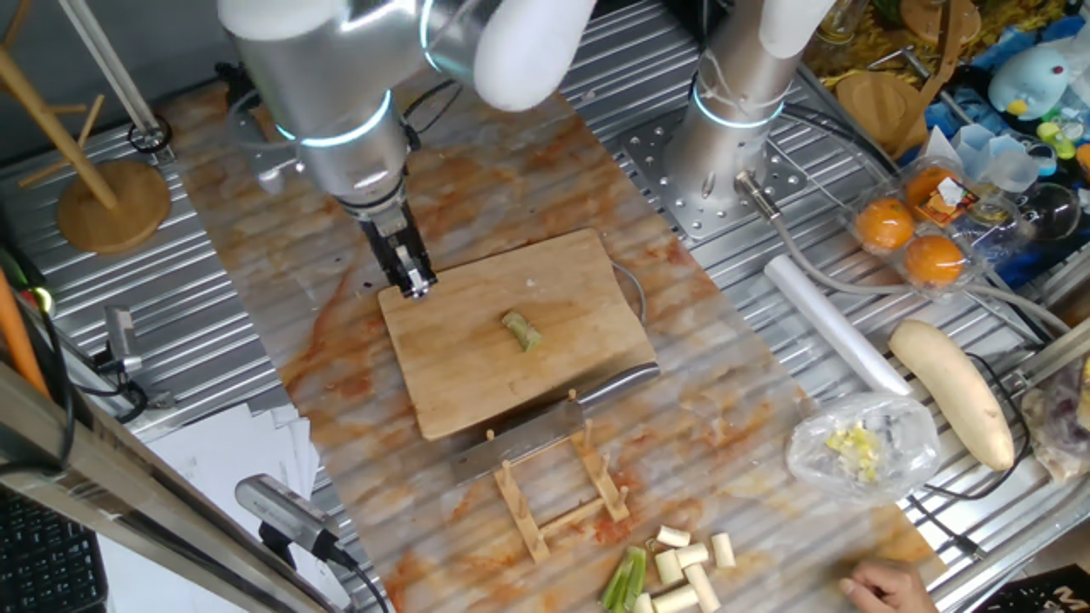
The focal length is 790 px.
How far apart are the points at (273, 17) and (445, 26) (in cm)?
12.2
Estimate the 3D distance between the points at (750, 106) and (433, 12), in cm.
58.3
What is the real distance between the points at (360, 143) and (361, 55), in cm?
8.7
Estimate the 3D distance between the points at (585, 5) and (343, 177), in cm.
25.3
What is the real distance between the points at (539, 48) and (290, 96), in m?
0.194
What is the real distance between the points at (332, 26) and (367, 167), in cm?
14.4
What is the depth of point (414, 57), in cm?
62.0
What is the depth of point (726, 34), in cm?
99.0
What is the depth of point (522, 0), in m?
0.559
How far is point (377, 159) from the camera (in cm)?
68.2
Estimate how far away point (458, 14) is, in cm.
57.6
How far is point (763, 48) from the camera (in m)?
0.958
